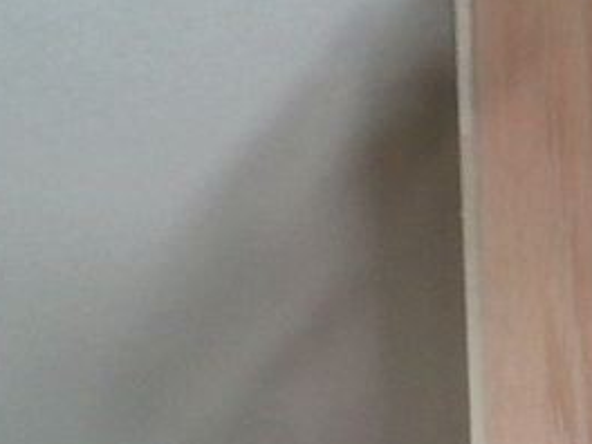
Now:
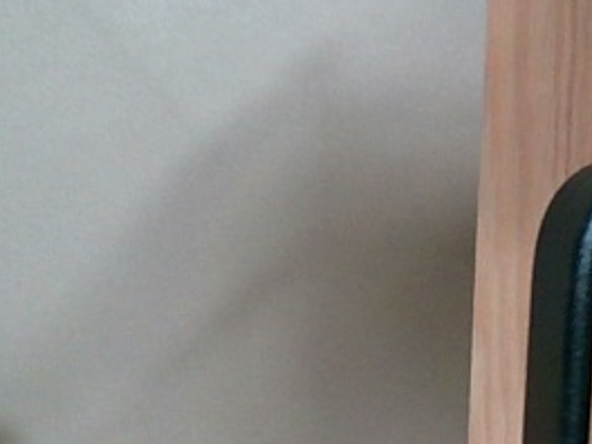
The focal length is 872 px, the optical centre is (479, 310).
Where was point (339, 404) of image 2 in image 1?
out of view
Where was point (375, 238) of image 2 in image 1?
[23, 295]
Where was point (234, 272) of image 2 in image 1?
out of view
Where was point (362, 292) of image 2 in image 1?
[17, 368]
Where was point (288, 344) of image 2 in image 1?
out of view
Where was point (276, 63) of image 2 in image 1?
out of view
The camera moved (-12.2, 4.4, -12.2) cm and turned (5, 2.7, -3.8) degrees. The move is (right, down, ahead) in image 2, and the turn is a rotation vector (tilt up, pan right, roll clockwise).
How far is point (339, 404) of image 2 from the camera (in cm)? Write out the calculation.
Match in image 1: out of view, so can't triangulate
Depth ≈ 42.1 cm
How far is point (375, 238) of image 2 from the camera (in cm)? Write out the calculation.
Match in image 1: (23, 295)
Lens distortion: small
With the camera's turn undone = (23, 295) rotated by (-5, -2.7, 3.8) degrees = (-32, 339)
Parallax in x = -32 - 375 = -407 px
Pixels from centre = -32 - 479 = -511 px
Depth = (focal length * move right - pixels from centre * move ahead) / parallax = (872 * (-12.2) - (-511) * (-12.2)) / (-407) = (-10638.4 - 6234.2) / (-407) = -16872.6 / (-407) = 41.5 cm
